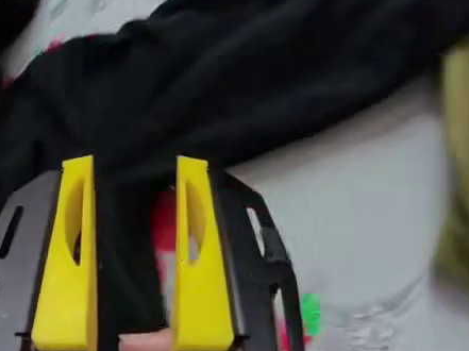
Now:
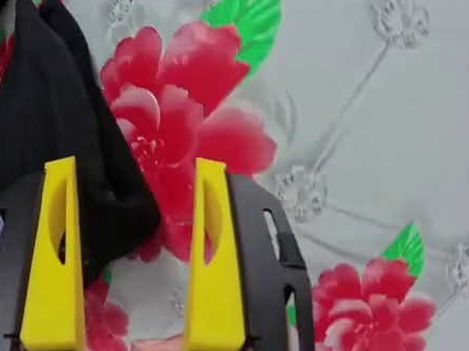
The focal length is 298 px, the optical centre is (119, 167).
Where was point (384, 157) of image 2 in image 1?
[307, 230]
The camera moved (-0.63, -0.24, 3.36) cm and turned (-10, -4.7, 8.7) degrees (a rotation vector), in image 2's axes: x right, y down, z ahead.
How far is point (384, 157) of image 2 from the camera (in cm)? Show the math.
Match in image 1: (307, 230)
Lens distortion: too large to triangulate
Depth ≈ 11.6 cm
